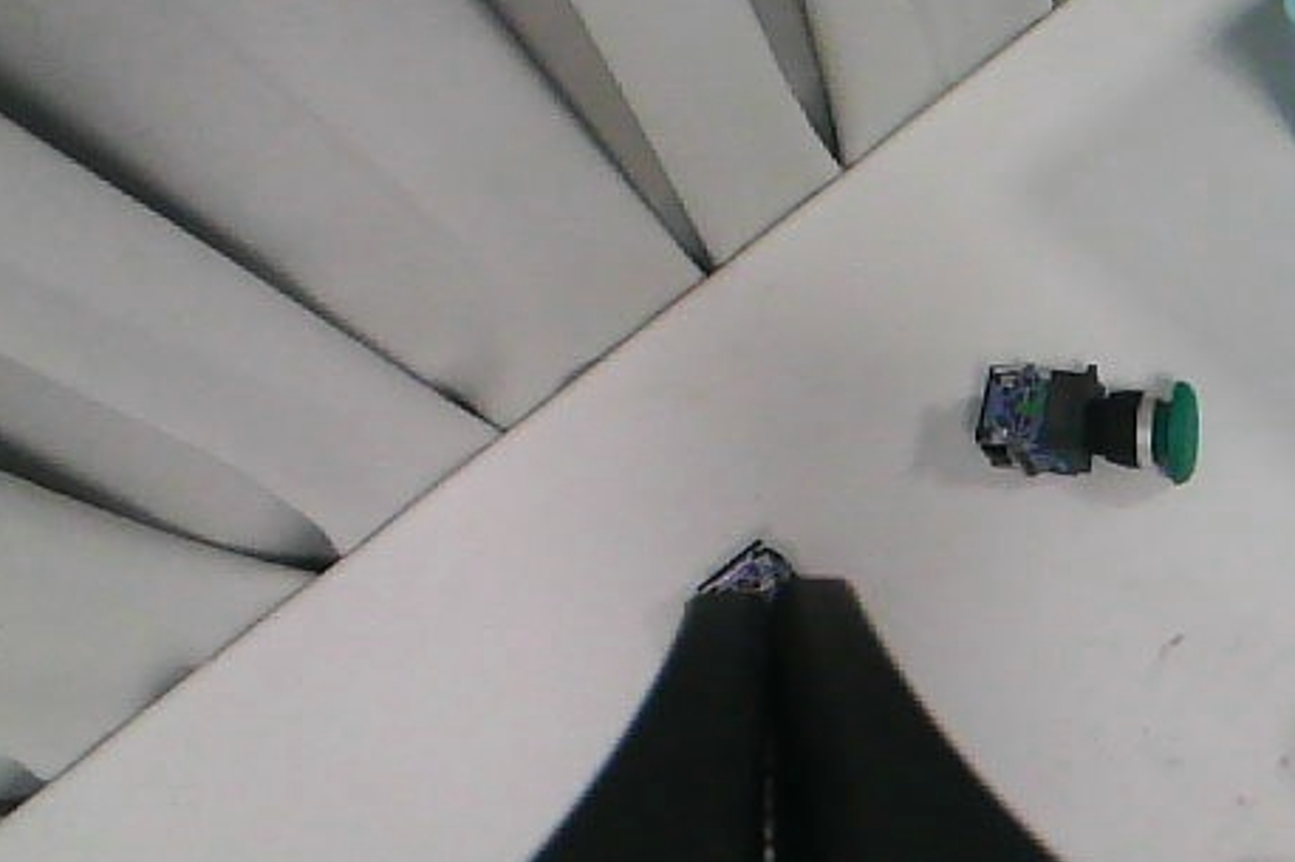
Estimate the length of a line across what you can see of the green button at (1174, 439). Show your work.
True size ~ 3.5 cm
Opposite edges: (1174, 385), (1174, 481)
Apparent size = 481 - 385 = 96 px
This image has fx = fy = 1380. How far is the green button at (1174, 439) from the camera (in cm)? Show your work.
Distance from the camera = focal length * true size / apparent size = 1380 * 3.5 / 96 = 50.3 cm
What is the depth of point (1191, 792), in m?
0.48
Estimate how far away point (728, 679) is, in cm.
9.2
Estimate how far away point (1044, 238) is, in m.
0.59
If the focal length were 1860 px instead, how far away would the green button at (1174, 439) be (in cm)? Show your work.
Distance from the camera = focal length * true size / apparent size = 1860 * 3.5 / 96 = 67.8 cm
